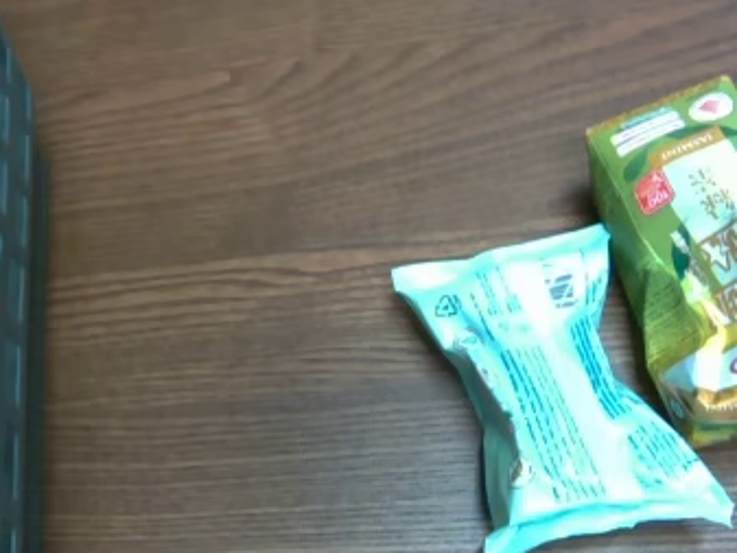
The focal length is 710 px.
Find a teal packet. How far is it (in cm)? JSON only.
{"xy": [593, 471], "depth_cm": 23.7}
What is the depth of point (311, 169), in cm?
35.2
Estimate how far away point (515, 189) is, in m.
0.329
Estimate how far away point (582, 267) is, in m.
0.278
